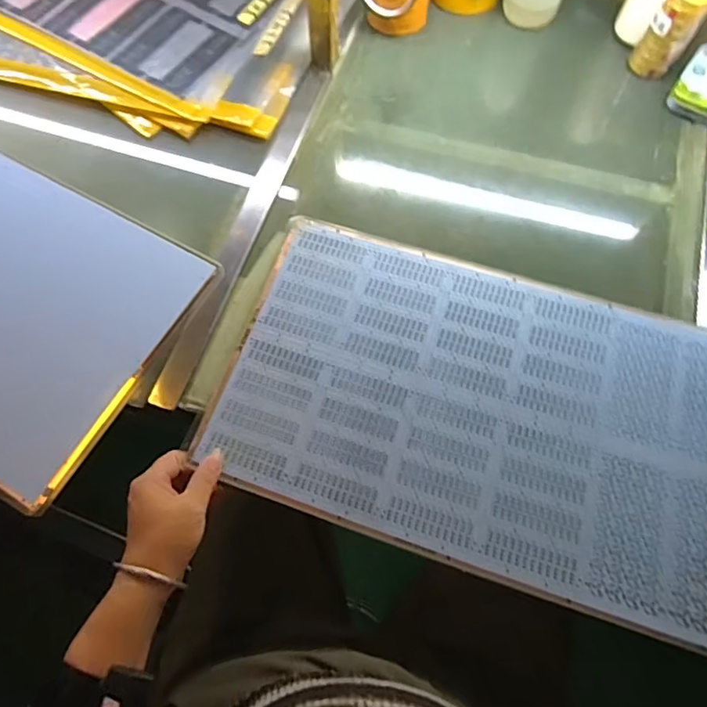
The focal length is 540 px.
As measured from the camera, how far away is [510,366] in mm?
552

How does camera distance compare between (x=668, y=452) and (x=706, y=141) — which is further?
(x=706, y=141)

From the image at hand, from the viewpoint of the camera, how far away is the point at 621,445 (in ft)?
1.726

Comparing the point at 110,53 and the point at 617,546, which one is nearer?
the point at 617,546

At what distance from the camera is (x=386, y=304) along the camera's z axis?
575 mm

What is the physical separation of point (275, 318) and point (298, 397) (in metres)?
0.090

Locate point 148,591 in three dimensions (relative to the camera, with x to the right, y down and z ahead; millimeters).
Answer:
(-158, 183, 414)

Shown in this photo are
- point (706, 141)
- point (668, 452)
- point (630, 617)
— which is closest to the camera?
point (630, 617)

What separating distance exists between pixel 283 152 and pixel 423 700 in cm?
57.3

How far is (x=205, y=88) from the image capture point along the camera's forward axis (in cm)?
66.5

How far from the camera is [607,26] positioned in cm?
73.7

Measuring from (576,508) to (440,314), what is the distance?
0.222 metres

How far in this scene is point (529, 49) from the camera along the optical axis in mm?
799

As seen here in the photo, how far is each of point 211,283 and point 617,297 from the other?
44.1 centimetres

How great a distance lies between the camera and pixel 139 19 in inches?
27.74

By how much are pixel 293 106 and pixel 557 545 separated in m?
0.579

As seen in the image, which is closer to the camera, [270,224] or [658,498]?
[658,498]

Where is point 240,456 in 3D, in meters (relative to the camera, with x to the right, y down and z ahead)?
(-0.105, 0.095, 0.499)

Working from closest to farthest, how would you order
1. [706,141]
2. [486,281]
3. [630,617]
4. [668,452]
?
[630,617] → [668,452] → [486,281] → [706,141]

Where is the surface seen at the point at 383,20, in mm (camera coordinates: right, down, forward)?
(39, -443, 699)

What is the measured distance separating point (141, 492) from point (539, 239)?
499 millimetres

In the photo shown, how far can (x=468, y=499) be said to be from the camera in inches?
19.75

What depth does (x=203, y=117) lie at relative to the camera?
25.37 inches
